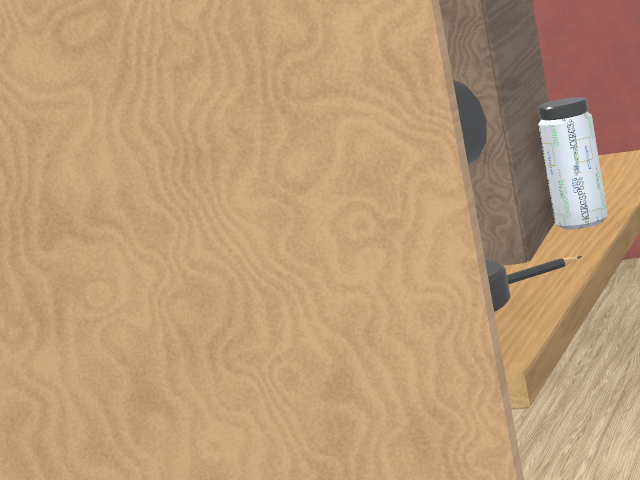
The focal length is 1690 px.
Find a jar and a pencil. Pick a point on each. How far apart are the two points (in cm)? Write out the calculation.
Jar: pixel (572, 163), depth ≈ 188.4 cm
Pencil: pixel (540, 269), depth ≈ 172.5 cm
Gap in the image plane ≈ 12.9 cm
Depth gap = 188.4 − 172.5 = 15.9 cm
Total distance = √(gap in the image plane² + depth gap²) = √(12.9² + 15.9²) = 20.5 cm
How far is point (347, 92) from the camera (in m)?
1.27
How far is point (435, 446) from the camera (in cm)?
132.0
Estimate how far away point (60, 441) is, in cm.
143.3
